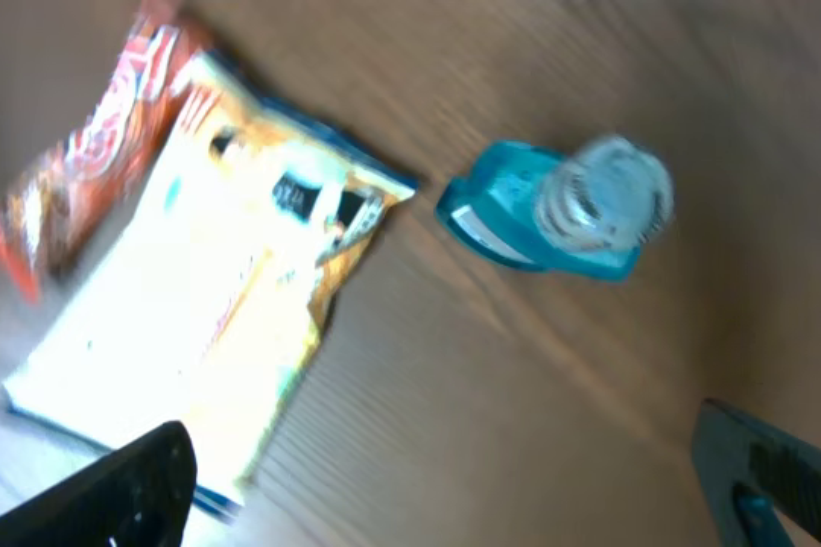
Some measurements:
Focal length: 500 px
Expressed in the hand's own frame, the displacement to the bottle is 0.038 m right, 0.022 m up and 0.083 m forward.
The packet at pixel 184,335 is located 0.210 m from the end effector's fingertips.
